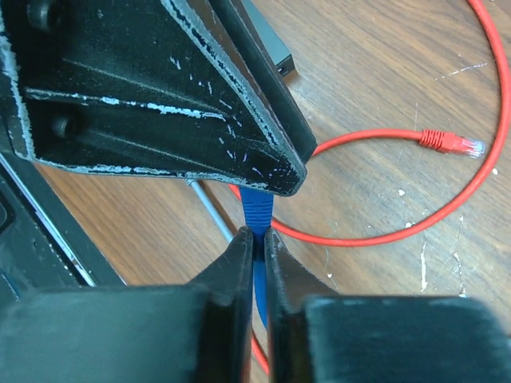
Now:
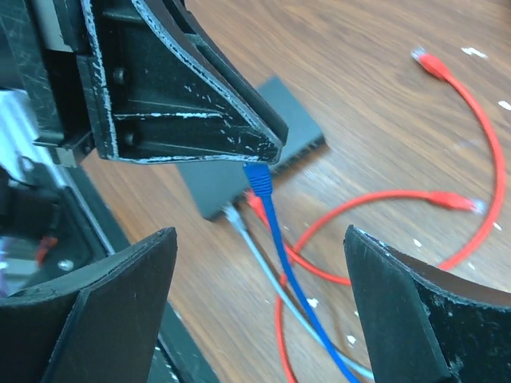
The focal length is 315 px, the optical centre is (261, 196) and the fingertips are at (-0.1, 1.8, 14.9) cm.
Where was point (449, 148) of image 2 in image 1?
[446, 74]
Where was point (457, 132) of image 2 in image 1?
[459, 53]
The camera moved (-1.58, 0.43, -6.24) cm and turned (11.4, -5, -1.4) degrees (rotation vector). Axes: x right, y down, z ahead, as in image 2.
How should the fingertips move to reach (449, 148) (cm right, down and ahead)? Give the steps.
Same point in image 1: (446, 74)
Lens distortion: small
Corrected for the turn = (446, 74) rotated by (-11.4, 5, 1.4) degrees = (476, 142)
Shift in x = 476 - 449 = 27 px
Pixels from centre = 476 - 261 = 215 px
Depth = (focal length × move right - pixels from centre × move ahead) / shift = (315 × (-1.58) - 215 × (-6.24)) / 27 = (-497.7 - (-1341.6)) / 27 = 843.9 / 27 = 31.3 cm
Right of the camera ≈ 18.9 cm
Down from the camera ≈ -4.8 cm
Offset = (right, down, depth) - fingertips = (18.9, -4.8, 31.3) - (-0.1, 1.8, 14.9) = (19.0, -6.6, 16.4) cm
Between the fingers? no
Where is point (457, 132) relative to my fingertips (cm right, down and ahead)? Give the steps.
Same point in image 1: (459, 53)
Lens distortion: small
Corrected for the turn = (459, 53) rotated by (-11.4, 5, 1.4) degrees = (487, 122)
Shift in x = 487 - 457 = 30 px
Pixels from centre = 487 - 261 = 226 px
Depth = (focal length × move right - pixels from centre × move ahead) / shift = (315 × (-1.58) - 226 × (-6.24)) / 30 = (-497.7 - (-1410.24)) / 30 = 912.54 / 30 = 30.4 cm
Right of the camera ≈ 19.2 cm
Down from the camera ≈ -6.2 cm
Offset = (right, down, depth) - fingertips = (19.2, -6.2, 30.4) - (-0.1, 1.8, 14.9) = (19.3, -8.0, 15.5) cm
Between the fingers? no
